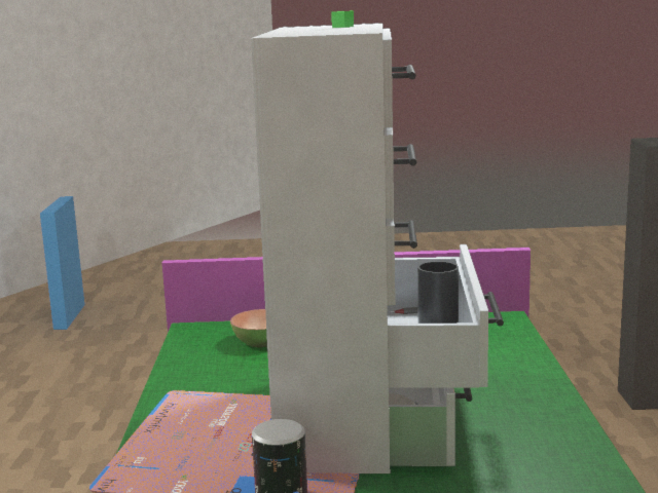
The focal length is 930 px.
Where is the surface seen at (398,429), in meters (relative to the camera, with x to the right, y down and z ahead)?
(0.102, 0.270, 1.369)

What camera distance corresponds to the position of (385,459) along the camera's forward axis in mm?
1370

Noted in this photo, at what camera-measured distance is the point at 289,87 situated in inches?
48.56

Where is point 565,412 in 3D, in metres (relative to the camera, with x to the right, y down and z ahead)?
(0.396, 0.278, 1.564)

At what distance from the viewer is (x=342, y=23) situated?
1.453 m

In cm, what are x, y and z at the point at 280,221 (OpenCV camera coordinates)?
(-6.8, -3.5, 128.3)

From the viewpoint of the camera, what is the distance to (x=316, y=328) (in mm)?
1322

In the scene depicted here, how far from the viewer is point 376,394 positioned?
1.344 metres

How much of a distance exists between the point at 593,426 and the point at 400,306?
0.387 meters

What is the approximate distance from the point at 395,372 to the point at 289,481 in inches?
8.64

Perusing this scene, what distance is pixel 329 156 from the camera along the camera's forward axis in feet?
4.118

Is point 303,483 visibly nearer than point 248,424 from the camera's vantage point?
Yes

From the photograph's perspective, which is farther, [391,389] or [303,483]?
[391,389]

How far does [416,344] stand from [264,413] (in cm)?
37.5

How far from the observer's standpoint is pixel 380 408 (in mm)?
1349

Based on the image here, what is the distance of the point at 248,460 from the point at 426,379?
1.013ft

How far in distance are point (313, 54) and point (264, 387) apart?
27.75 inches

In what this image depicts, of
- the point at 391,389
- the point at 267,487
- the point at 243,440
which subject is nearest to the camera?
the point at 267,487

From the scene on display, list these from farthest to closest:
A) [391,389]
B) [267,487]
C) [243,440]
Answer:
[391,389] → [243,440] → [267,487]

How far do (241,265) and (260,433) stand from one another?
2.576ft

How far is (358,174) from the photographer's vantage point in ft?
4.131

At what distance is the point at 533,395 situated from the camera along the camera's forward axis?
5.346 ft
